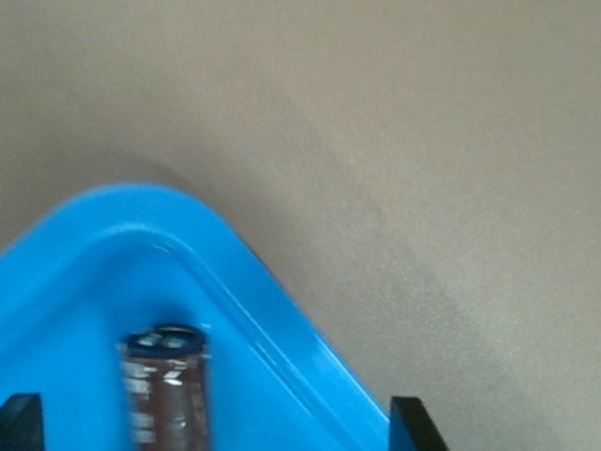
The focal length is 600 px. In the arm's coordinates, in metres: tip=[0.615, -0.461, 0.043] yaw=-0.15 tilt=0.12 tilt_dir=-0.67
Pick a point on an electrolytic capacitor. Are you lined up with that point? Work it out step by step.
Electrolytic capacitor: pixel (166, 424)
Going straight down, the gripper lands at: (213, 386)
Offset right in the image ≈ -0.014 m
Offset up in the image ≈ -0.008 m
Image right, in the arm's axes = (cos(yaw), sin(yaw)) = (cos(-0.15), sin(-0.15)) = (0.989, -0.149)
Image up, in the arm's axes = (-sin(yaw), cos(yaw)) = (0.149, 0.989)
Move = offset right × image right + offset up × image up = -0.014 × (0.989, -0.149) + (-0.008) × (0.149, 0.989) = (-0.015, -0.006) m
Goal = tip + move = (0.615, -0.461) + (-0.015, -0.006) = (0.600, -0.467) m
Length of the move = √((-0.015)² + (-0.006)²) = 0.016 m
Lined up (within 0.02 m)? 0.016 < 0.02, so yes
